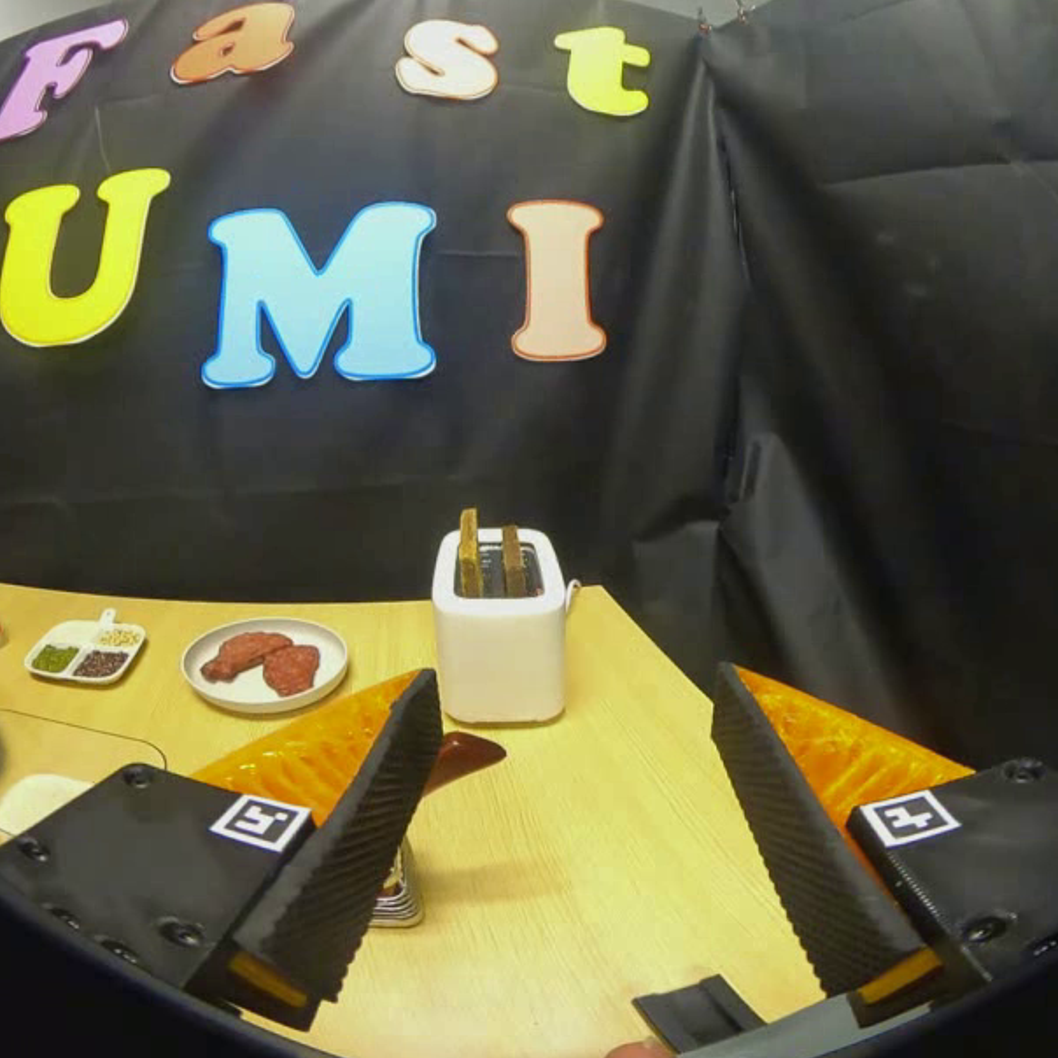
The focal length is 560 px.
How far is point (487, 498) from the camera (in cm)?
91.0
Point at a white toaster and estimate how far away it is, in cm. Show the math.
Location: (501, 641)
Opposite edges: (435, 614), (566, 624)
Apparent size = √((566 − 435)² + (624 − 614)²) = 131 px
True size ≈ 11.6 cm
Depth = focal length × true size / apparent size = 560 × 11.6 / 131 = 49.6 cm
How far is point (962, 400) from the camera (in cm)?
61.4
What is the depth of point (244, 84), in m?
0.638
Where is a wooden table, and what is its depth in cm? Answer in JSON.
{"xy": [591, 852], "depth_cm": 32.0}
